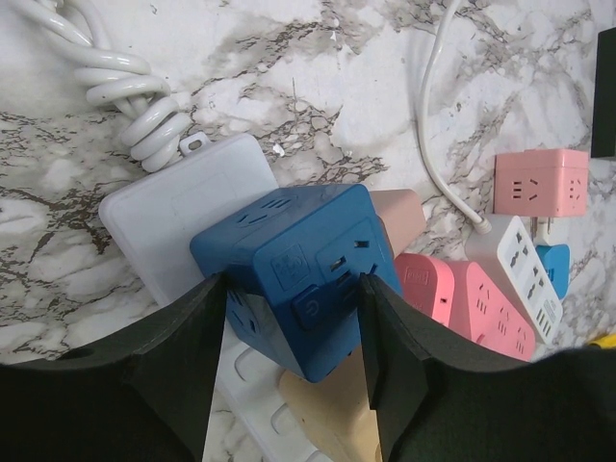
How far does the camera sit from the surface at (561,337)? The surface at (561,337) sits about 48.3 cm away.
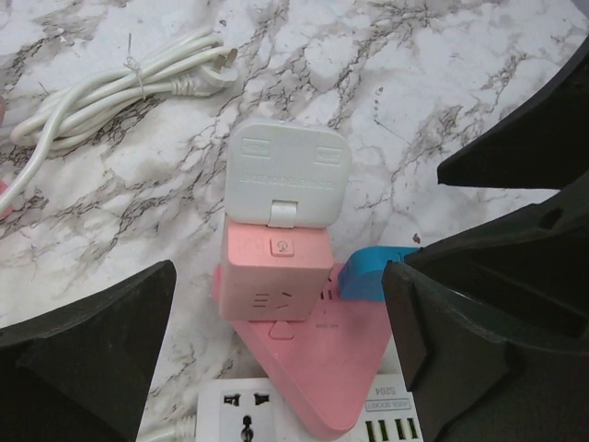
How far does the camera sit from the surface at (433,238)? The surface at (433,238) sits about 33.9 cm away.
